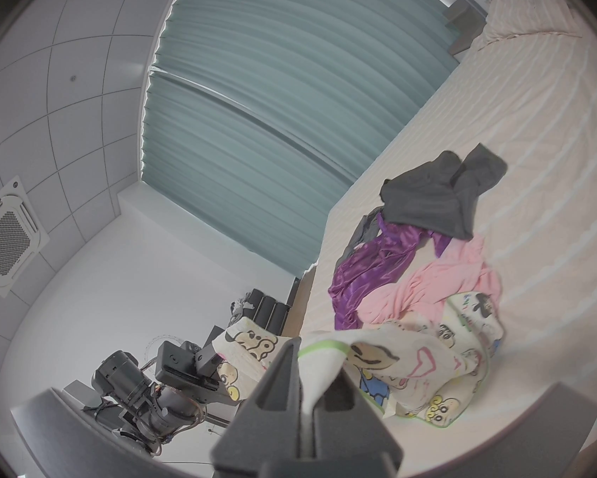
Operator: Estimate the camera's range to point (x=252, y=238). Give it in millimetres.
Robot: 2372 millimetres
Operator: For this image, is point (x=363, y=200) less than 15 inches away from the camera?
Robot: No
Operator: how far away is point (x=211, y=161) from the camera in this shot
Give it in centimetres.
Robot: 179.5 centimetres
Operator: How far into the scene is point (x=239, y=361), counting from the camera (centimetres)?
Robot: 15.1 centimetres
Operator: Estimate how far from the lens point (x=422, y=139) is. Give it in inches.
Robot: 26.0 inches
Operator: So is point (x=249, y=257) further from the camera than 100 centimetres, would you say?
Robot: Yes
